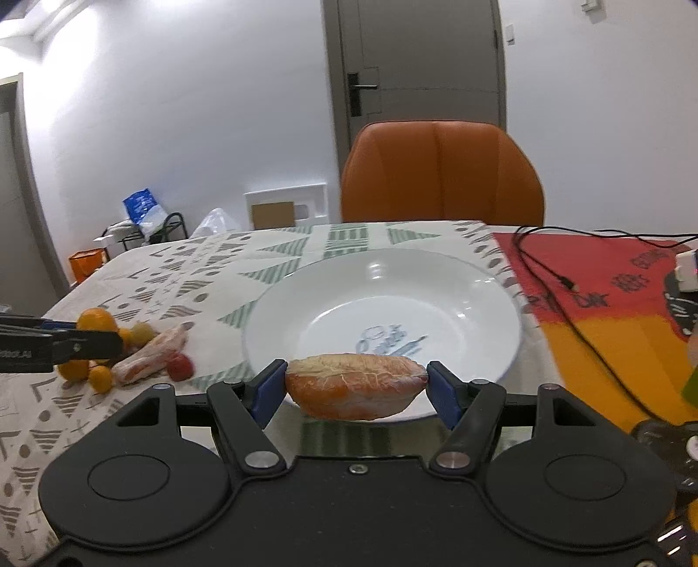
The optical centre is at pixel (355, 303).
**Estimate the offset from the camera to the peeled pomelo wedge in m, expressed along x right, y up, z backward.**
(-0.001, -0.038, -0.124)

